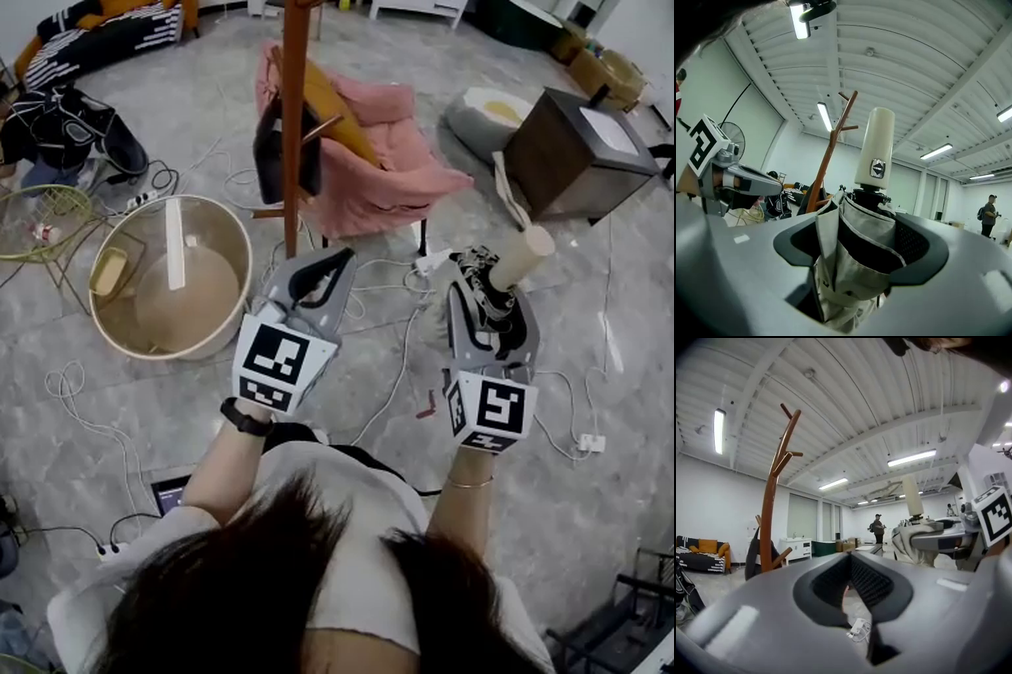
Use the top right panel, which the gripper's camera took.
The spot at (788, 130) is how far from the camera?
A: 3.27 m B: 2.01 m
A

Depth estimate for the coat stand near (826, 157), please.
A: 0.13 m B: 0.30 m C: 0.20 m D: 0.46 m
D

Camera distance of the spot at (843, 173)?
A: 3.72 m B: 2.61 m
A

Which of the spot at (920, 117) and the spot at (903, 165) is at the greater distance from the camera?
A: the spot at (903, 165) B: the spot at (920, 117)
A

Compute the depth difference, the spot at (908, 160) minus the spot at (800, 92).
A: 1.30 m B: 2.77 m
A

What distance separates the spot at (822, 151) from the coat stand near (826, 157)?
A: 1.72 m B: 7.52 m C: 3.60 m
C

